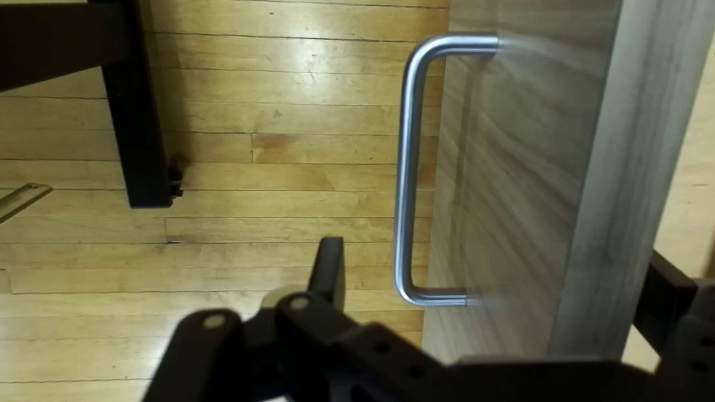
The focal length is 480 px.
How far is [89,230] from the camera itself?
1.043 meters

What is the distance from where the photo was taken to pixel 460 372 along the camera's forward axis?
0.082 meters

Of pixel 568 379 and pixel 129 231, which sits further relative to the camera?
pixel 129 231

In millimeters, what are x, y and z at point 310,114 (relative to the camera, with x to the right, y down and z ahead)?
(-92, -170, 965)

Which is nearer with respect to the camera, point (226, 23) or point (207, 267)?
point (226, 23)

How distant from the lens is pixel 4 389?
3.883 ft

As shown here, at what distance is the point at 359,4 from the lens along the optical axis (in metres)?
0.892

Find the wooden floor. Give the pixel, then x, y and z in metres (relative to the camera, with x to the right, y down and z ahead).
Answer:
[274, 132], at (-0.166, -0.138, 0.979)

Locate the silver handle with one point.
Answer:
[405, 165]

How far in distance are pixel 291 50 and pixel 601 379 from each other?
2.985ft

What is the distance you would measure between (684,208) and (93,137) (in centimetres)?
101.6

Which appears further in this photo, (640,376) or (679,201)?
(679,201)

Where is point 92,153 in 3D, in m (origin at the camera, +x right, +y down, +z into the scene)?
(-0.523, -0.094, 0.987)

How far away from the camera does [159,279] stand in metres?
1.092

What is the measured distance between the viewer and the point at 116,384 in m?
1.195

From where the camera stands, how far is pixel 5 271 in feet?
3.517

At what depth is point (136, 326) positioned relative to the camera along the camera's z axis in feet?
3.723

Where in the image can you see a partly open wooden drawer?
(518,184)

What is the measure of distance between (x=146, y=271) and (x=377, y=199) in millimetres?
531

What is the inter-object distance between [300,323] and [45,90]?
1.041 m
